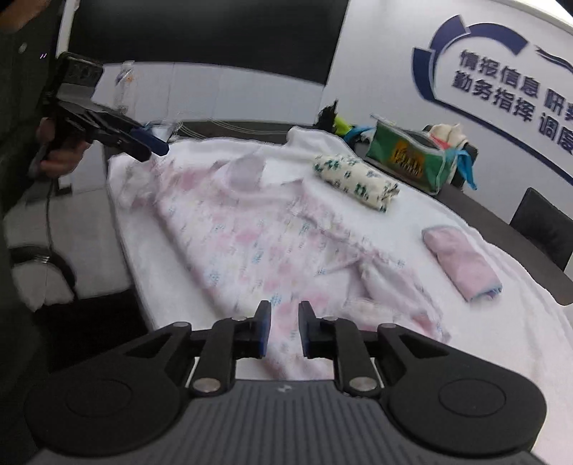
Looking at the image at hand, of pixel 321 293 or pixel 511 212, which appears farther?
pixel 511 212

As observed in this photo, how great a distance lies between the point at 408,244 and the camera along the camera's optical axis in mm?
409

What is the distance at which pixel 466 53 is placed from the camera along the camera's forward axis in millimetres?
1597

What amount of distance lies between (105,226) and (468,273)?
1689 mm

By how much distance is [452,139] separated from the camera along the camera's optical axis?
1479 millimetres

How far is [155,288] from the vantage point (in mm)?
233

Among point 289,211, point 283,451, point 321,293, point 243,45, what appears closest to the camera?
point 283,451

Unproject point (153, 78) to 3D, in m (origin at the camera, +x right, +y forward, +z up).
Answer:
(-0.945, 1.471, 1.181)

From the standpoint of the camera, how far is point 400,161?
74.0 centimetres

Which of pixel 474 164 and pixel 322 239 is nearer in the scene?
pixel 322 239

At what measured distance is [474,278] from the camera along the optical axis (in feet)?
1.09

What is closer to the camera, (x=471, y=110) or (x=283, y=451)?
(x=283, y=451)

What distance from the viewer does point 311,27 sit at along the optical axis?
187.5 centimetres

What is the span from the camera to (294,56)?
6.573 feet

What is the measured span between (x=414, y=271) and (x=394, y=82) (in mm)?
2781

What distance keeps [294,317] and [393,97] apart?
288.6cm

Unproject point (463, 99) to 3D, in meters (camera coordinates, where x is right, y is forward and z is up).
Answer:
(1.658, 1.819, 1.347)

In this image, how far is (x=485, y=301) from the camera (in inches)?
12.87

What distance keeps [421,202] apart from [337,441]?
0.64 m

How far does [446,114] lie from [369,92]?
91.1 cm

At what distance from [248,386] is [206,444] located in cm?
1.9

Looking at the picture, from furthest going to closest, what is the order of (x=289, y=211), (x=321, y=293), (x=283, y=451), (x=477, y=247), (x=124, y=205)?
1. (x=477, y=247)
2. (x=289, y=211)
3. (x=124, y=205)
4. (x=321, y=293)
5. (x=283, y=451)

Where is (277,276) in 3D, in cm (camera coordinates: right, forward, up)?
(-1.0, 27.7, -3.4)
